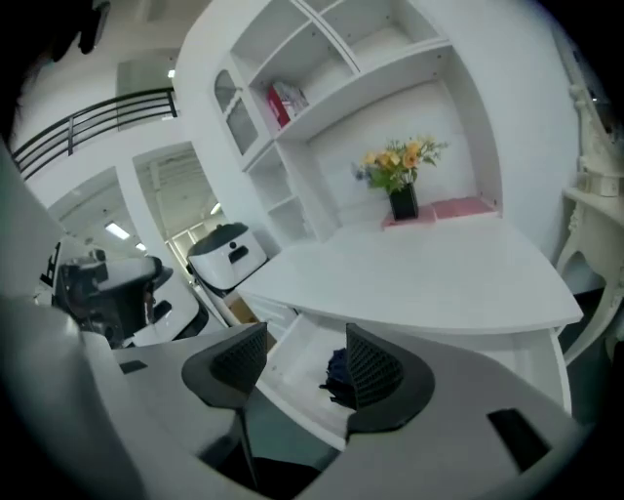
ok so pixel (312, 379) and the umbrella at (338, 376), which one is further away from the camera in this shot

pixel (312, 379)

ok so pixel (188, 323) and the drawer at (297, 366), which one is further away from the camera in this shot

pixel (188, 323)

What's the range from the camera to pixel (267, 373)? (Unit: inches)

11.0 in

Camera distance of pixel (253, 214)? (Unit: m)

1.305 m

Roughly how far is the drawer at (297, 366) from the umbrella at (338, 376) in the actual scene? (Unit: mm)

150 mm

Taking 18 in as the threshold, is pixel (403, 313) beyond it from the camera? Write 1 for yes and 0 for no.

0

